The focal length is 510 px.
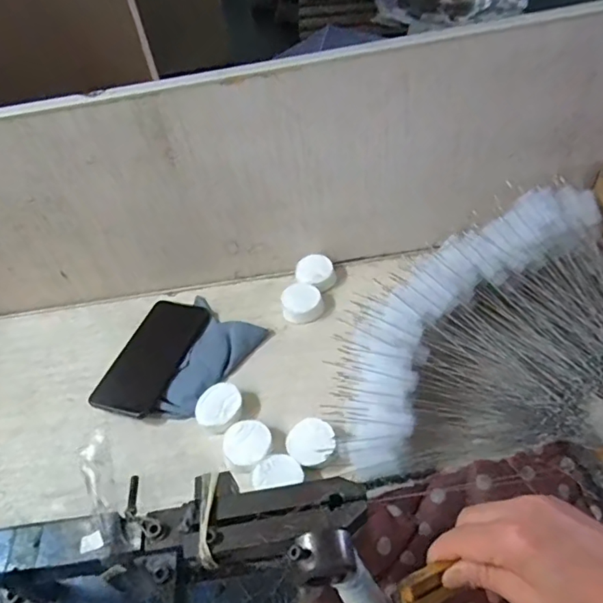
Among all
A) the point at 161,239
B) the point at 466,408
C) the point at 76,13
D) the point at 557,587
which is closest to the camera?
the point at 557,587

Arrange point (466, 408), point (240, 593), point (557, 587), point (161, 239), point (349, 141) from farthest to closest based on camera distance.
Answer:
point (161, 239) > point (349, 141) > point (466, 408) > point (240, 593) > point (557, 587)

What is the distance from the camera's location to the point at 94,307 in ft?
2.238

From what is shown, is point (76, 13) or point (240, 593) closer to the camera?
point (240, 593)

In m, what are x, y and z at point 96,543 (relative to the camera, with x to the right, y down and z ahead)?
(-0.128, 0.151, 0.318)

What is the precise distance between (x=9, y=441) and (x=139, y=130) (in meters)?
0.370

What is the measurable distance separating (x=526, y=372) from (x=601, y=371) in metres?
0.089

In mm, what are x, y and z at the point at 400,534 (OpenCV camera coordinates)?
(79, 185, 405)

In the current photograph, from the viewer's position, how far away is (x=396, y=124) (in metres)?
0.556

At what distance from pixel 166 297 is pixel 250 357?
0.507 ft

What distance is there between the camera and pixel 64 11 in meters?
1.205

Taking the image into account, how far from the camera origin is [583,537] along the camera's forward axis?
28.8cm

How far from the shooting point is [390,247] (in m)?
0.675

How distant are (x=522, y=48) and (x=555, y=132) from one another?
121 millimetres

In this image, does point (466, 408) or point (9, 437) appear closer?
point (466, 408)

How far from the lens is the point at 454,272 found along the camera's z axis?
0.549m

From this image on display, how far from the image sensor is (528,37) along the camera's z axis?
0.495m

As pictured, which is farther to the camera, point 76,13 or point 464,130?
point 76,13

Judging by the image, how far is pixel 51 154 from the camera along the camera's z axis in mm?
538

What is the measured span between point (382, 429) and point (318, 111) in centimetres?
32.7

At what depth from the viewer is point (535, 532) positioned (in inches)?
11.36

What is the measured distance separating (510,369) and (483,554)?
24.9 cm

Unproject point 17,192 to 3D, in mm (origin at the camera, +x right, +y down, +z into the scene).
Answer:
(-316, -121, 566)
